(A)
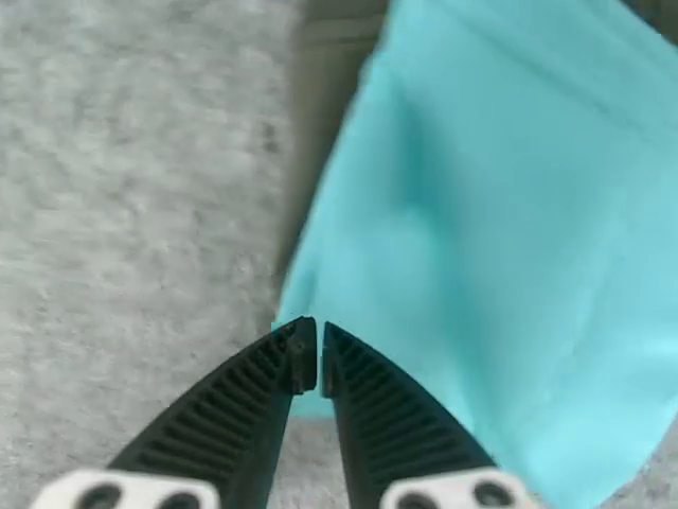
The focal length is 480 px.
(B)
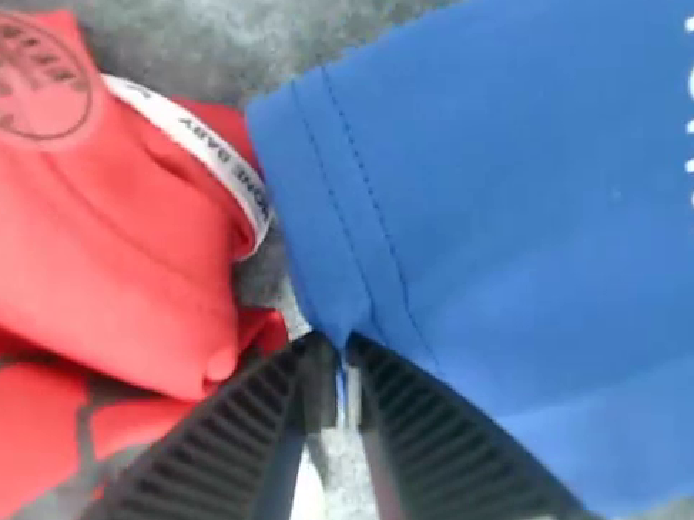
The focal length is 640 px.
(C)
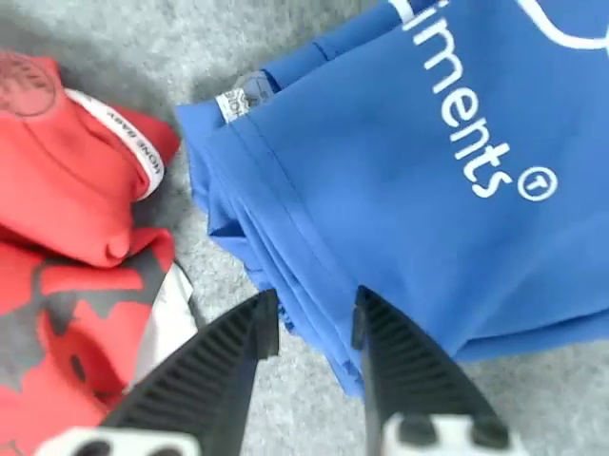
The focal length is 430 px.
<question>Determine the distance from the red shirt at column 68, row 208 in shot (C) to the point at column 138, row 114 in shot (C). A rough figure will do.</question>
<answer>50 mm or so.</answer>
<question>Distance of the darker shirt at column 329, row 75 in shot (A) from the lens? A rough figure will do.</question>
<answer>Estimated at 167 mm.</answer>
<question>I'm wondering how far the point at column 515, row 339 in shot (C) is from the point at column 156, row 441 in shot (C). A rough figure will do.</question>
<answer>150 mm or so.</answer>
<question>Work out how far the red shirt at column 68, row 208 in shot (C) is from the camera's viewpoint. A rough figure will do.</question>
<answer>Estimated at 137 mm.</answer>
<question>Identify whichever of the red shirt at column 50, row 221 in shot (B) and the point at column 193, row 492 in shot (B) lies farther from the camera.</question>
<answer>I think the red shirt at column 50, row 221 in shot (B).</answer>
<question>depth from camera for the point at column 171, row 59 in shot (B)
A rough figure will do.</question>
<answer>The camera is 146 mm from the point at column 171, row 59 in shot (B).</answer>
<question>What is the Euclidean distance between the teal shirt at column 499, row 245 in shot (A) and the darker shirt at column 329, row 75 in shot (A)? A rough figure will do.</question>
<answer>Roughly 86 mm.</answer>
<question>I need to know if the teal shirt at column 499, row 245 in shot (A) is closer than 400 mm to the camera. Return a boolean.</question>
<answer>True</answer>
